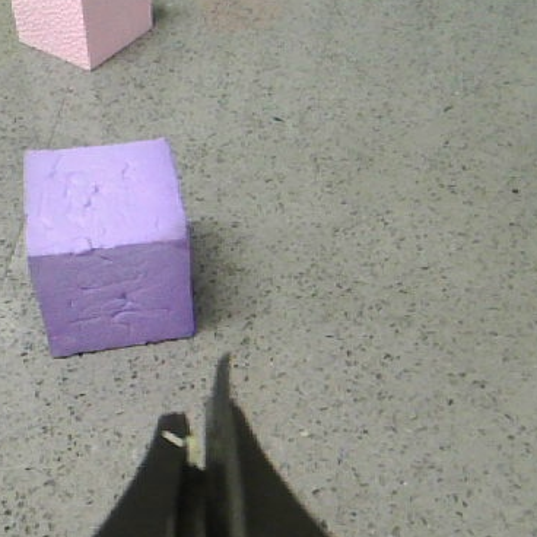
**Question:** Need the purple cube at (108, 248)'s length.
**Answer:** around 3.2 inches

